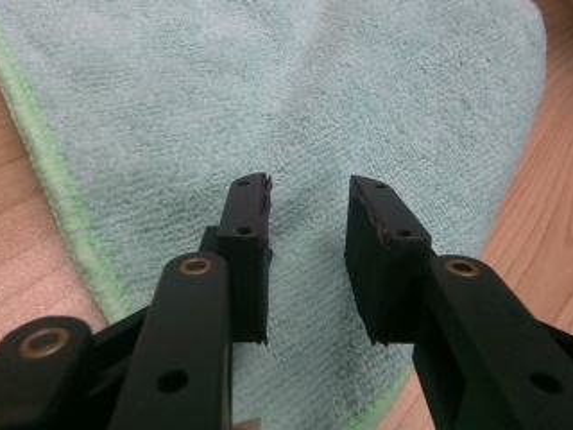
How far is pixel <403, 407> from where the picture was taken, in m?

The depth is 0.096 m.

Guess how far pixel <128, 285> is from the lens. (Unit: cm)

Pixel <128, 285> sits about 8.5 cm away.

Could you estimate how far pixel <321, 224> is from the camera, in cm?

The depth is 10.8 cm.

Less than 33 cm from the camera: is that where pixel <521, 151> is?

Yes.

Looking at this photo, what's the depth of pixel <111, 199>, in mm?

91 mm or so.

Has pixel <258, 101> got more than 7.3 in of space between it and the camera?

No.

